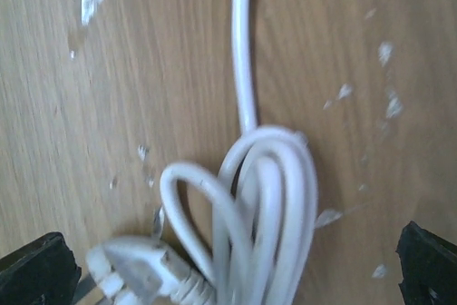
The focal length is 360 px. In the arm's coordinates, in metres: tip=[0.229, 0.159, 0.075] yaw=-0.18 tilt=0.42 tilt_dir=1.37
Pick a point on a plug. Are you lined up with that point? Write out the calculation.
Plug: pixel (136, 270)
Spot straight below the gripper: (236, 214)
Error right in the image ≈ -0.041 m
Error up in the image ≈ -0.026 m
Image right, in the arm's axes = (cos(yaw), sin(yaw)) = (cos(-0.18), sin(-0.18)) = (0.984, -0.179)
Image up, in the arm's axes = (-sin(yaw), cos(yaw)) = (0.179, 0.984)
Move = error right × image right + error up × image up = -0.041 × (0.984, -0.179) + (-0.026) × (0.179, 0.984) = (-0.045, -0.018) m
Goal = tip + move = (0.229, 0.159) + (-0.045, -0.018) = (0.184, 0.141) m
Length of the move = √((-0.045)² + (-0.018)²) = 0.048 m
Lined up (within 0.02 m)? 0.048 ≥ 0.02, so no
